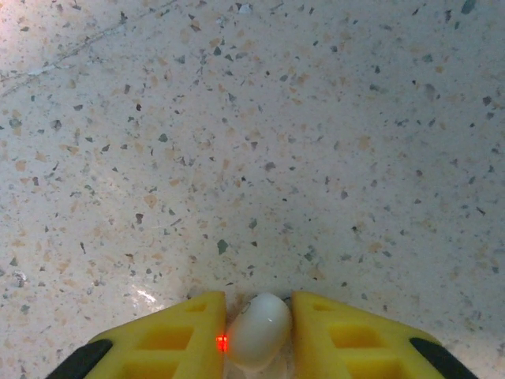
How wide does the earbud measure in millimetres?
14 millimeters.

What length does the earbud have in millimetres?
21 millimeters.

